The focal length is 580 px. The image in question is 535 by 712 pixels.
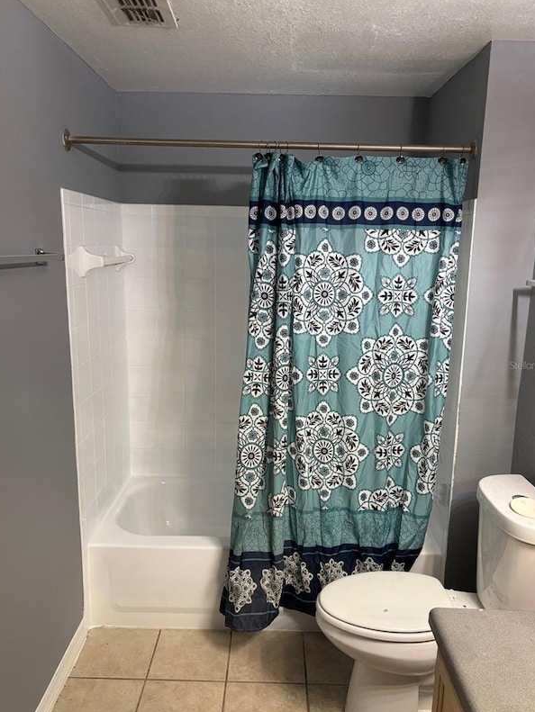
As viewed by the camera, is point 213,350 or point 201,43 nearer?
point 201,43

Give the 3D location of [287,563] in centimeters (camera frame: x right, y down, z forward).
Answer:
(8, 84, 231)

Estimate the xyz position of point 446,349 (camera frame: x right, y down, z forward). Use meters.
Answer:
(0.66, -0.02, 2.12)

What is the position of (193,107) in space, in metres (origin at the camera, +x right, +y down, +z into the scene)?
(-0.34, -1.13, 2.65)

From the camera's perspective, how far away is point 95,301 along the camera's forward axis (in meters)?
2.41

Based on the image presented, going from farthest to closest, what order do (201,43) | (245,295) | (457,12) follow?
1. (245,295)
2. (201,43)
3. (457,12)

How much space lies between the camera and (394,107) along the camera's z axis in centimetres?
266

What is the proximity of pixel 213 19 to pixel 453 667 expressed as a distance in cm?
184

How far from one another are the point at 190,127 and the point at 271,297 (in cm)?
110

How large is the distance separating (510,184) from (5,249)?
1.68m

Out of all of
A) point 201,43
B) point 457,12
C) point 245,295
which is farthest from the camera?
point 245,295

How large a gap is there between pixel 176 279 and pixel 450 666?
2191mm

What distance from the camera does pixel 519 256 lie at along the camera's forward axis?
6.85 ft

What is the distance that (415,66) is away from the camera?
7.28 feet

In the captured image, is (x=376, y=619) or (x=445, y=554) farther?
(x=445, y=554)

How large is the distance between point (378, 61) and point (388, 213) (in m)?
0.60

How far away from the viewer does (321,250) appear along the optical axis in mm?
2073

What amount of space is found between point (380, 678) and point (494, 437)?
37.7 inches

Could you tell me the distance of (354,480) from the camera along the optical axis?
2.22 m

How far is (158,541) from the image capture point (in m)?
2.34

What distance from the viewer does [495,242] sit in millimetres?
2086

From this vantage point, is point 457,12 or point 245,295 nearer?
point 457,12

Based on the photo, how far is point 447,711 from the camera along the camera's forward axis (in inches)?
44.8
